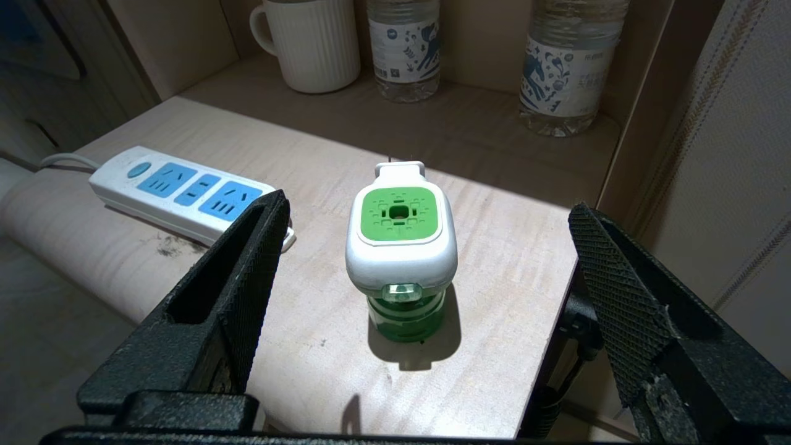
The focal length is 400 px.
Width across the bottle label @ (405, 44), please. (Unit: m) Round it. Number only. 0.07
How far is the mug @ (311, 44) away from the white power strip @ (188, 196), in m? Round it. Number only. 0.22
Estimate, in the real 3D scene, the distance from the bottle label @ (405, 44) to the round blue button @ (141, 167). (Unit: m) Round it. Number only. 0.26
